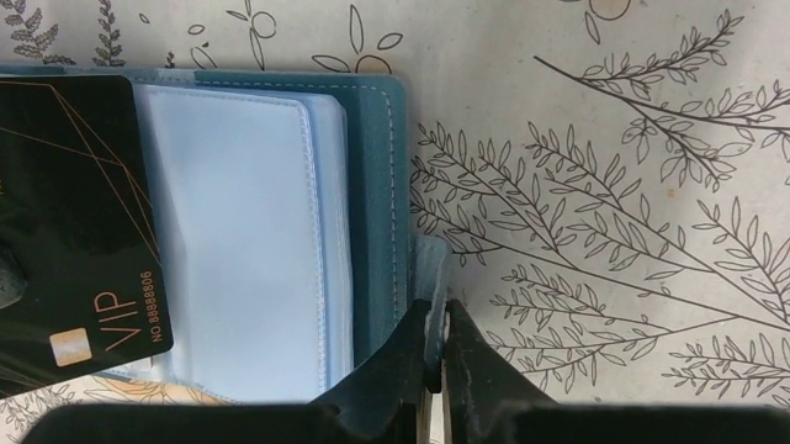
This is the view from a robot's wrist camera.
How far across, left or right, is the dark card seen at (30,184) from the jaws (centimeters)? Left 10.0 cm.
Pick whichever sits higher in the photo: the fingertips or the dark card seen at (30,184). The dark card seen at (30,184).
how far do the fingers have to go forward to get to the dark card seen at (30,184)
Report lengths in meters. 0.013 m.
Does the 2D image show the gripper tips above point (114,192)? No.
